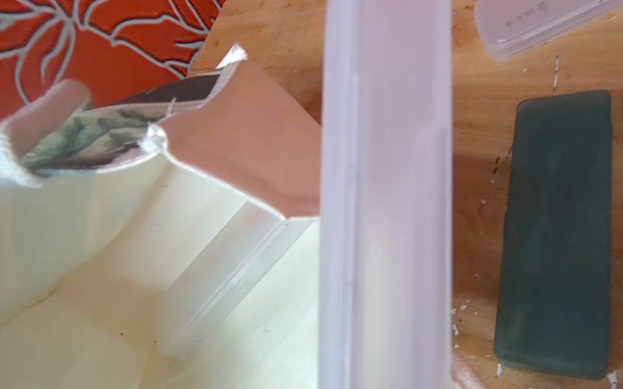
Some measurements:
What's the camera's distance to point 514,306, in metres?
Looks like 0.260 m.
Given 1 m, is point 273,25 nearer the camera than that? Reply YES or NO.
YES
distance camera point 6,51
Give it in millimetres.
About 593 mm from the camera.
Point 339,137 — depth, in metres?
Depth: 0.069 m.
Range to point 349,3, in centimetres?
Roughly 7.4 cm.
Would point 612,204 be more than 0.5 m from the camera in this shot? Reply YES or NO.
NO
